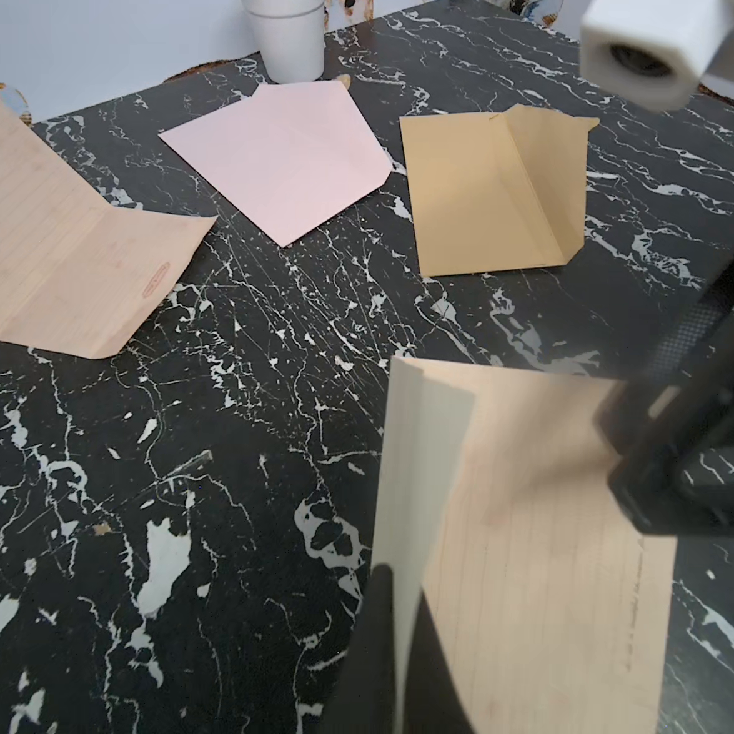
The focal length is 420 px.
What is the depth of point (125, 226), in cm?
34.8
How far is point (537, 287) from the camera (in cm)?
30.6
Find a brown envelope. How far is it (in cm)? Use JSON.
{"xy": [494, 170], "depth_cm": 38.3}
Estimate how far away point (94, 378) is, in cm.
26.8
